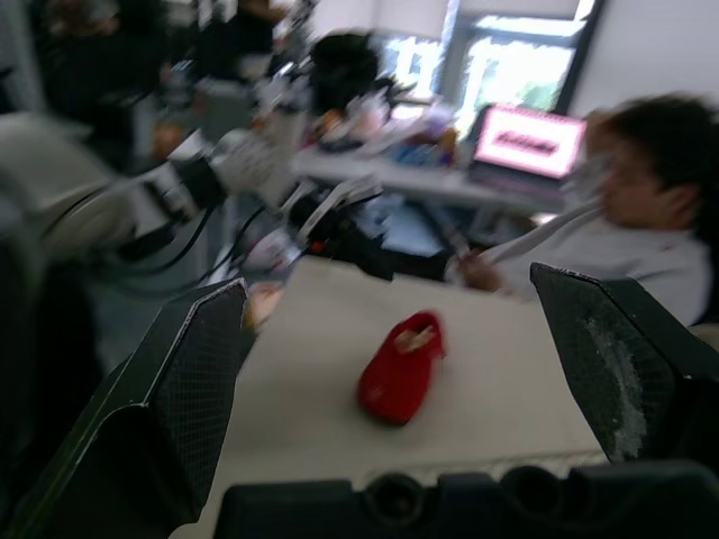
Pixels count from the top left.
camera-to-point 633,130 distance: 0.842 m.
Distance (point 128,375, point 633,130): 1.002 m.
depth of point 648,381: 0.064 m.
